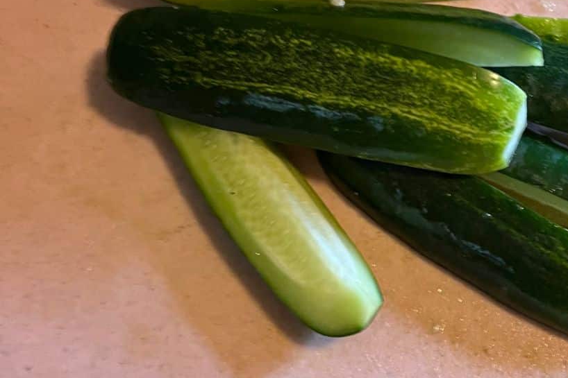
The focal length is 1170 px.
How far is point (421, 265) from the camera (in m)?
0.424
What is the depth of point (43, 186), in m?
0.434
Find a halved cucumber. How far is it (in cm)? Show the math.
Location: (314, 87)
Opposite edges: (111, 47), (521, 130)
Apparent span = √((521 - 111)² + (130 - 47)²) = 418 px
Physical span ≈ 14.2 cm
Depth = focal length · physical span / apparent span = 1170 · 14.2 / 418 = 39.7 cm
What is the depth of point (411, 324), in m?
0.416
